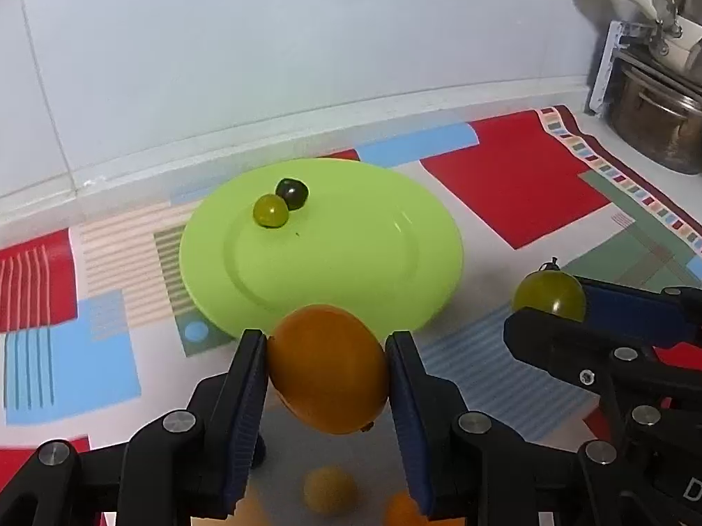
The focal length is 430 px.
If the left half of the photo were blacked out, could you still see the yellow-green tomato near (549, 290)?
yes
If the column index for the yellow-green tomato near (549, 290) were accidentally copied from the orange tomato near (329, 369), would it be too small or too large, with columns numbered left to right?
too small
